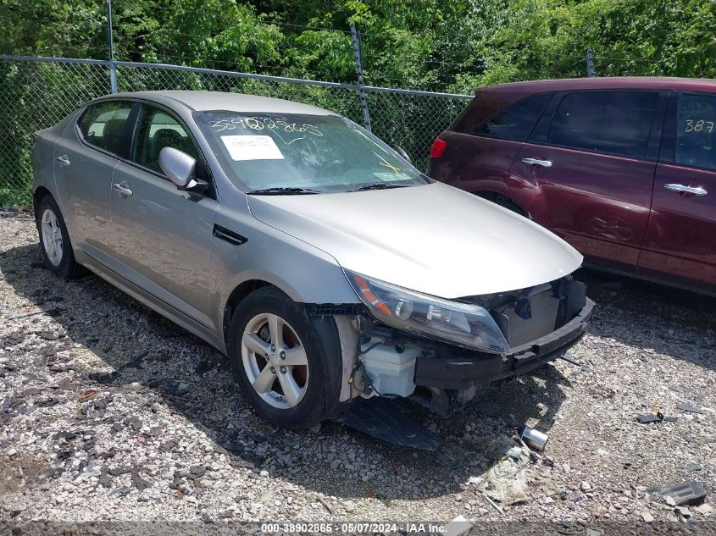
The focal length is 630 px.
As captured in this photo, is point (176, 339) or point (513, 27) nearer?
point (176, 339)

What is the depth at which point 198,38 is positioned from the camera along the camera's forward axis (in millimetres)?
10648

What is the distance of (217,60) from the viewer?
10.9 metres

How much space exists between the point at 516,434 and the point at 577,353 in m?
1.34

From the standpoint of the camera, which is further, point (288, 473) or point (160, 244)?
point (160, 244)

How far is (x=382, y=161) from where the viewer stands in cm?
437

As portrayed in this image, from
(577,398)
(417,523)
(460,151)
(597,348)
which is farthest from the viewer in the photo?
(460,151)

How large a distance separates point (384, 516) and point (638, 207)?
3331 millimetres

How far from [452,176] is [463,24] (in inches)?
289

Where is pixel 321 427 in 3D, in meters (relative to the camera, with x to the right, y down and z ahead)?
(-0.19, 0.85, 3.35)

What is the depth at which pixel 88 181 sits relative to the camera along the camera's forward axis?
4.54 m

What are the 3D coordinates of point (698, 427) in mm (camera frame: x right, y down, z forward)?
(1966, 919, 3621)

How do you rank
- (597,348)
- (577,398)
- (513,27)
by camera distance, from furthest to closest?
(513,27) > (597,348) > (577,398)

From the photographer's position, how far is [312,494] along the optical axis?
9.39 feet

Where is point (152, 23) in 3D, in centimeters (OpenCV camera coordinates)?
(-357, -426, 1092)

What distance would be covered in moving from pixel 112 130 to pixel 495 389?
322 centimetres

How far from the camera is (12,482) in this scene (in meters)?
2.81

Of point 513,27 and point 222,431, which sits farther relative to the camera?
point 513,27

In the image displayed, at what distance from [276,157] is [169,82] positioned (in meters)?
5.87

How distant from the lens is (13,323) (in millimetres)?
4406

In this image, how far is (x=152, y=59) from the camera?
10.7m

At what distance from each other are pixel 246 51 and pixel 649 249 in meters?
8.54

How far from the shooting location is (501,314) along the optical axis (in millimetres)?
3049
